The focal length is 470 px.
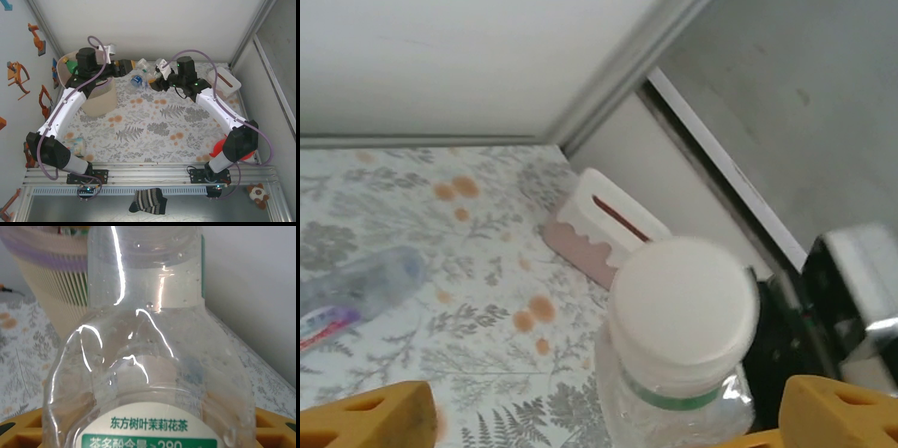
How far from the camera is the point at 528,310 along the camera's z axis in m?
0.598

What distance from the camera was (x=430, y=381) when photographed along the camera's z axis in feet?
1.509

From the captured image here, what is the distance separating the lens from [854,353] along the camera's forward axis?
0.566 feet

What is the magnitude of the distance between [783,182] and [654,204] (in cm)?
24.8

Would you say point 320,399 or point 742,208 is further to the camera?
point 742,208

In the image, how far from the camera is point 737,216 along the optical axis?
0.841 metres

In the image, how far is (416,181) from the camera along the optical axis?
0.605m

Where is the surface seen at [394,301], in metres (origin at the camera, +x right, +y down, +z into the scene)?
(-0.201, 0.076, 0.460)

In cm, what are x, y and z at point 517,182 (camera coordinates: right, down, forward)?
(-12.8, -6.5, 74.2)

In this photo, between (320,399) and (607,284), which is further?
(607,284)

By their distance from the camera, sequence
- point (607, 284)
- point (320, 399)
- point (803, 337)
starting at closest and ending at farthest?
point (803, 337) < point (320, 399) < point (607, 284)

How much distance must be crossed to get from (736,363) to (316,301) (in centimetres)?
37.5

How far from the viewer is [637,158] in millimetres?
937

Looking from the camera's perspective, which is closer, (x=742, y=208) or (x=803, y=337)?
(x=803, y=337)

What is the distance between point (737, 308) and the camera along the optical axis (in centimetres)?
12.1

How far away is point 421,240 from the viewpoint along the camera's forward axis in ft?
1.814

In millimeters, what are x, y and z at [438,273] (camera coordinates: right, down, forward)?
(-185, 57, 542)

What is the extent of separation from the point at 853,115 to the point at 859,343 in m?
0.654

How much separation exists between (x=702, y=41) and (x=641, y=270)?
0.783 m

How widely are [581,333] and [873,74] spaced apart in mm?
565

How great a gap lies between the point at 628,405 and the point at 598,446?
16.99 inches

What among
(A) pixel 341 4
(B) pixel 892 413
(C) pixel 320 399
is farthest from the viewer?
(A) pixel 341 4

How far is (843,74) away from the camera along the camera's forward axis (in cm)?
71.0
